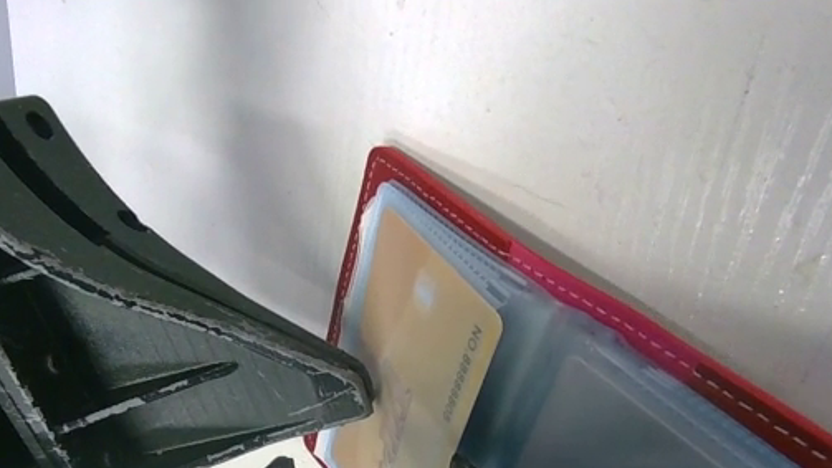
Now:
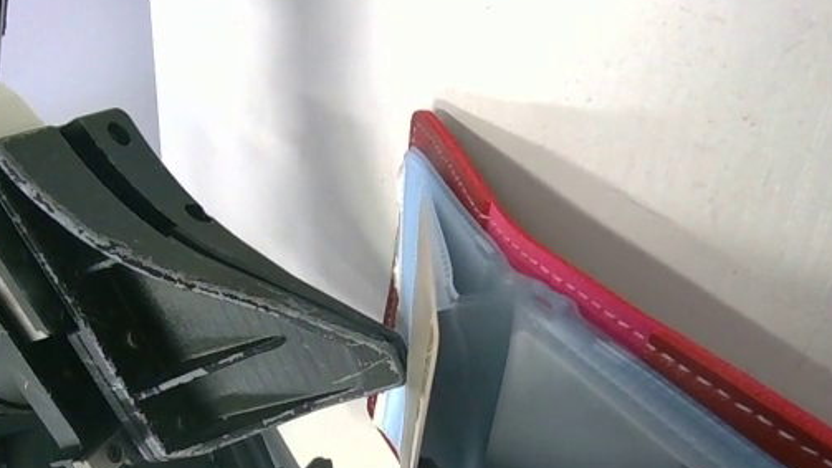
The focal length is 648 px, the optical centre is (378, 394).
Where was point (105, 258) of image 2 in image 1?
[25, 268]
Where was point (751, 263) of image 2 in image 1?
[632, 243]
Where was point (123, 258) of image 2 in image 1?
[49, 269]
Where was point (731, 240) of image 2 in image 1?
[615, 226]
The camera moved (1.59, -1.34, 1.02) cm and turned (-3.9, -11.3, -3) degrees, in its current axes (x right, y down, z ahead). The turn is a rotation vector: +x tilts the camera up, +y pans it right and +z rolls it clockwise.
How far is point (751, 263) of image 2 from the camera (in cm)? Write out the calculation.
In image 1: (632, 243)
Lens distortion: small
Without the rotation = (632, 243) rotated by (3.9, 11.3, 3) degrees = (811, 195)
Shift in y = 195 − 263 = -68 px
Pixels from centre = 195 − 394 = -199 px
Depth = (focal length × move down − pixels from centre × move ahead) ÷ shift = (648 × (-1.34) − (-199) × 1.02) ÷ (-68) = (-868.32 − (-202.98)) ÷ (-68) = -665.34 ÷ (-68) = 9.8 cm
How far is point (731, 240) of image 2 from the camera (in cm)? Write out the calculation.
In image 1: (615, 226)
Lens distortion: small
Without the rotation = (615, 226) rotated by (3.9, 11.3, 3) degrees = (792, 176)
Shift in y = 176 − 240 = -64 px
Pixels from centre = 176 − 394 = -218 px
Depth = (focal length × move down − pixels from centre × move ahead) ÷ shift = (648 × (-1.34) − (-218) × 1.02) ÷ (-64) = (-868.32 − (-222.36)) ÷ (-64) = -645.96 ÷ (-64) = 10.1 cm
